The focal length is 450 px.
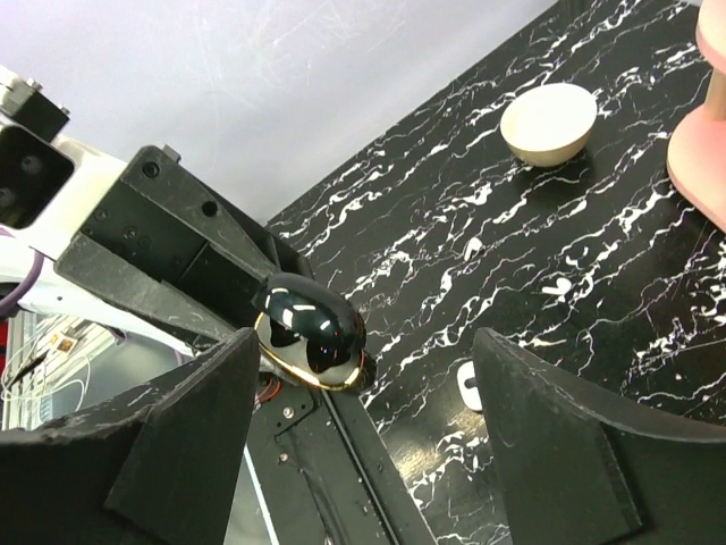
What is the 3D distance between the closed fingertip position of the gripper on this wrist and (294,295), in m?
0.033

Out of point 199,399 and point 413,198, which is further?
point 413,198

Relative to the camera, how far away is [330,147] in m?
0.784

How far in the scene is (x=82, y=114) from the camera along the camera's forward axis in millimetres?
598

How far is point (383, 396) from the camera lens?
0.542 m

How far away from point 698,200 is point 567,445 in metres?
0.522

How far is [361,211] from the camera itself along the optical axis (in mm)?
705

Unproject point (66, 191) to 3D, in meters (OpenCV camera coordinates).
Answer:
(-0.148, -0.042, 0.216)

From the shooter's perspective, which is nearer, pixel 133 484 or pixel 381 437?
pixel 133 484

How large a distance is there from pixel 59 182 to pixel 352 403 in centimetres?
42.0

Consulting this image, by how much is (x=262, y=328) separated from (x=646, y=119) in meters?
0.609

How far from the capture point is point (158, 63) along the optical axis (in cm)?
59.5

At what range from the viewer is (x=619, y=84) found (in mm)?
617

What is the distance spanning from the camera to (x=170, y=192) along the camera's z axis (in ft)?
0.681

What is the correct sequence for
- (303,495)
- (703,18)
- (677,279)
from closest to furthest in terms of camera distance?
(703,18) → (677,279) → (303,495)

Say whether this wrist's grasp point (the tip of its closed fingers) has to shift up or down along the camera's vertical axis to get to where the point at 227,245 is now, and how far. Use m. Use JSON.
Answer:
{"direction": "up", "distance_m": 0.034}

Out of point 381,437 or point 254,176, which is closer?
point 381,437

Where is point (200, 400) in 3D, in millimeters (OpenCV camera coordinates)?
(-37, 27, 98)

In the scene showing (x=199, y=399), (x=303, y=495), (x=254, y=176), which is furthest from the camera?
(x=254, y=176)

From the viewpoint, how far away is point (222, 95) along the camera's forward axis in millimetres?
659

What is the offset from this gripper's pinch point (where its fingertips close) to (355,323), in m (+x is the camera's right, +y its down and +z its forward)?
(-0.003, -0.002, 0.017)

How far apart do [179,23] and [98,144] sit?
20.8 centimetres

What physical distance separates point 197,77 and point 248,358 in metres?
0.617

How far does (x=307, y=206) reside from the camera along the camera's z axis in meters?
0.762

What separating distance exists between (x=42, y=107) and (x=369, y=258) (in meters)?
0.483

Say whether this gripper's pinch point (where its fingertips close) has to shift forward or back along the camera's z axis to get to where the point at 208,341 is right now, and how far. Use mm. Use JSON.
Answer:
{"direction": "forward", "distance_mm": 56}

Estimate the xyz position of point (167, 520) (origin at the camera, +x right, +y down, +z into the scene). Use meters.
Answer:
(-0.037, 0.045, 0.082)
